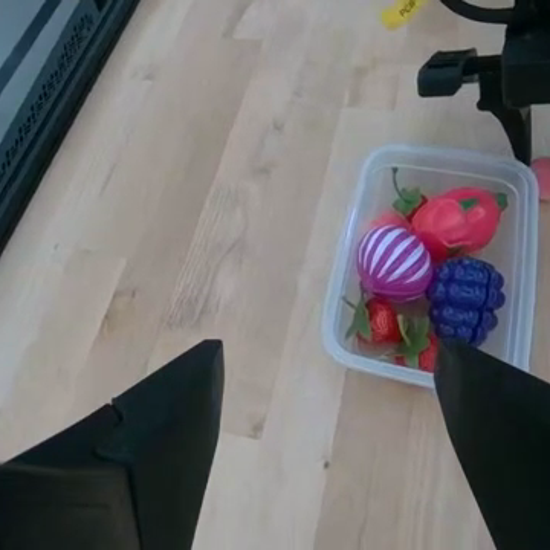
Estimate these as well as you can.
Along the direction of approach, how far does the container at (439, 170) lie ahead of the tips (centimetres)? Approx. 27.4 cm.
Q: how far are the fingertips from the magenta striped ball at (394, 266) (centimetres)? 22.1 cm.
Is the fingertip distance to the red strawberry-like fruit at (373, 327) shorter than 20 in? yes
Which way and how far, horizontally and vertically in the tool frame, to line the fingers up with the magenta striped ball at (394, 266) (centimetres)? You'd move 5.8 cm right and 4.6 cm down.
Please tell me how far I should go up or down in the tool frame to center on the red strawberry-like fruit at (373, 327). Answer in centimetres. Shift 8.6 cm down.
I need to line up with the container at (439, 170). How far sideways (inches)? Probably 4.0 in right.
